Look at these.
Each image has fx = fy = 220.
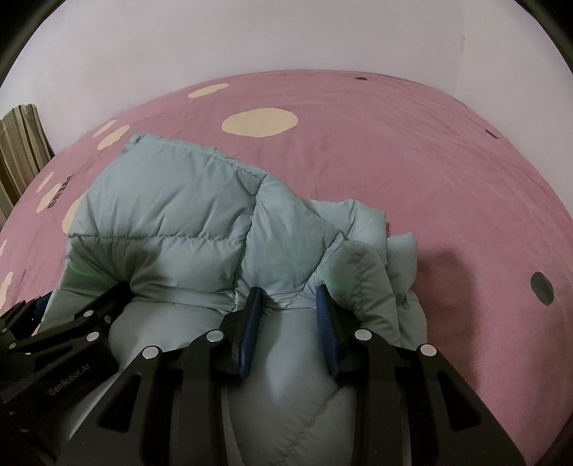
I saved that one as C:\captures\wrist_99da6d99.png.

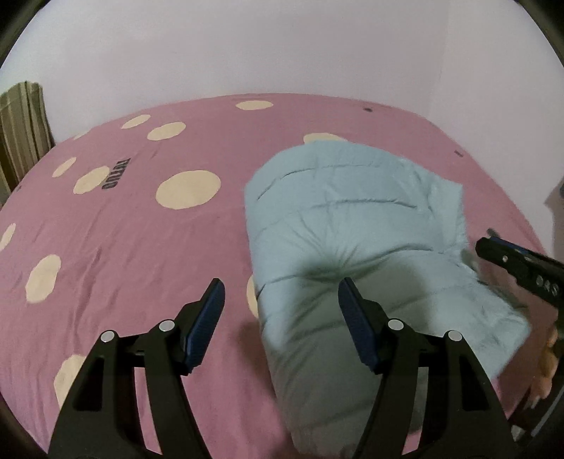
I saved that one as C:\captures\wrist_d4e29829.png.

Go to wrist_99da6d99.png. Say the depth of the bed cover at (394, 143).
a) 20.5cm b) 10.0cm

a)

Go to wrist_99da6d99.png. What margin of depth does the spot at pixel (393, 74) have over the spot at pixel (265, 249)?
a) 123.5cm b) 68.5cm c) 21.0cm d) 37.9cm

d)

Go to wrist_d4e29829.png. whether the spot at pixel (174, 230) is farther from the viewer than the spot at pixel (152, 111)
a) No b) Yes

a)

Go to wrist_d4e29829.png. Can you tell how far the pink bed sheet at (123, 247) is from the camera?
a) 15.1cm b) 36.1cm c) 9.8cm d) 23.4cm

d)

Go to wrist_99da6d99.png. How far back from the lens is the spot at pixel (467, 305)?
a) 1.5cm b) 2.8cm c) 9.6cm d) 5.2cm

c)

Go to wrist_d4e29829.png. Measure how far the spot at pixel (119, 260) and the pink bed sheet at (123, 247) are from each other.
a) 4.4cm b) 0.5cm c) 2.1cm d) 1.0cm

c)

